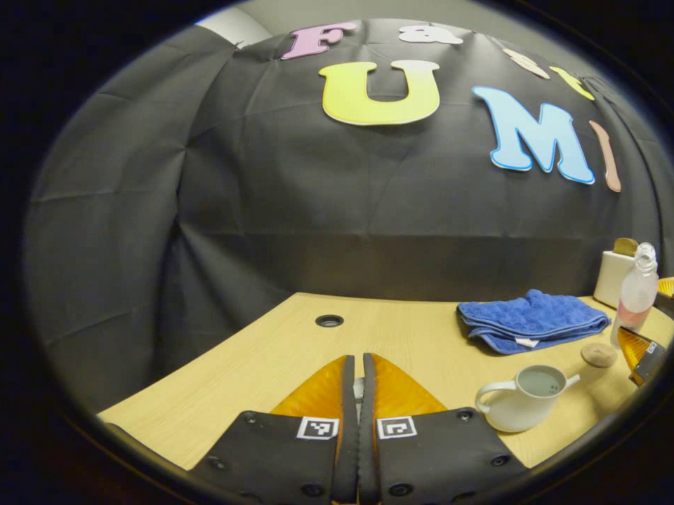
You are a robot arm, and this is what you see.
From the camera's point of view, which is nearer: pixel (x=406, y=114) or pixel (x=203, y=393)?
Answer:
That's pixel (x=203, y=393).
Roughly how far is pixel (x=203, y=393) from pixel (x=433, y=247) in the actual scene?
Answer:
Looks like 0.539 metres.
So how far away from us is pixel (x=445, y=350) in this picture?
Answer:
The camera is 0.310 metres from pixel (x=445, y=350).
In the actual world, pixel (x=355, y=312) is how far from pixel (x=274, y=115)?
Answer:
My estimate is 0.636 metres.
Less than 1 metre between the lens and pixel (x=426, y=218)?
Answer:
yes
